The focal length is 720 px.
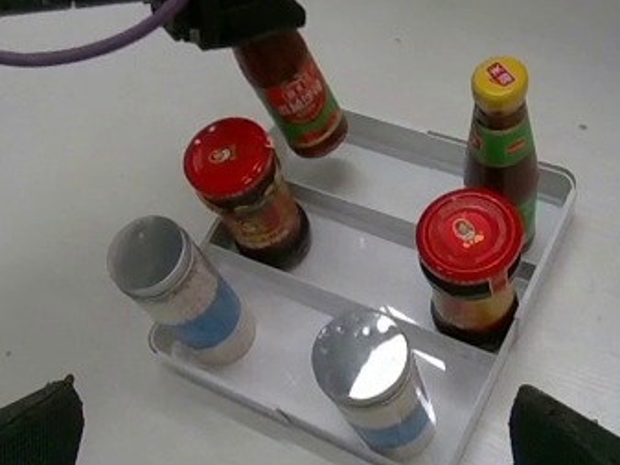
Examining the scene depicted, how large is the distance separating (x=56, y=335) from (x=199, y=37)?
328mm

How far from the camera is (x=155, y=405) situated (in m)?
0.599

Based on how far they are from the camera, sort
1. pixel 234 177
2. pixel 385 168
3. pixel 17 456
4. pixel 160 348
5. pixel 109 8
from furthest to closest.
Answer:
pixel 109 8 → pixel 385 168 → pixel 160 348 → pixel 234 177 → pixel 17 456

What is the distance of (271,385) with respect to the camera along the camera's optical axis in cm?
57.7

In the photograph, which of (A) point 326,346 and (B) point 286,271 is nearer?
(A) point 326,346

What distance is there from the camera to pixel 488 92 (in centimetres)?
43.3

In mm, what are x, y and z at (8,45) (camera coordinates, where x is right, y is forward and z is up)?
(-358, 888, 220)

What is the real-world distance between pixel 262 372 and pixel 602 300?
0.275 metres

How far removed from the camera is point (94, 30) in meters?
0.860

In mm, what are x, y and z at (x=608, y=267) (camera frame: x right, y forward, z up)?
(235, 562, -28)

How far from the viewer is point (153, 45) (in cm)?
82.3

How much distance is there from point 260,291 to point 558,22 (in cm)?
37.8

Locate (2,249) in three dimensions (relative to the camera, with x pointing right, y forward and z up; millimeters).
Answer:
(-308, 730, -18)

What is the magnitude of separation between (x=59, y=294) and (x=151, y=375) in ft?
0.454

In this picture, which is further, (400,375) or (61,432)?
(400,375)

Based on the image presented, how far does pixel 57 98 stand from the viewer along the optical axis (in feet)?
2.691

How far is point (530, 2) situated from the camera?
0.718m

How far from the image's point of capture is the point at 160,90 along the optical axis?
78.4 cm

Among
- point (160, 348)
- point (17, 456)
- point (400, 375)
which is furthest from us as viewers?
point (160, 348)

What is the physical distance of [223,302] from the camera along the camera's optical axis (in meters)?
0.537

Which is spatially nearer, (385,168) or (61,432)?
(61,432)

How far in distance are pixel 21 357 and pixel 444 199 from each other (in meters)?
0.423

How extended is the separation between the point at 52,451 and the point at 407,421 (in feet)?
1.163
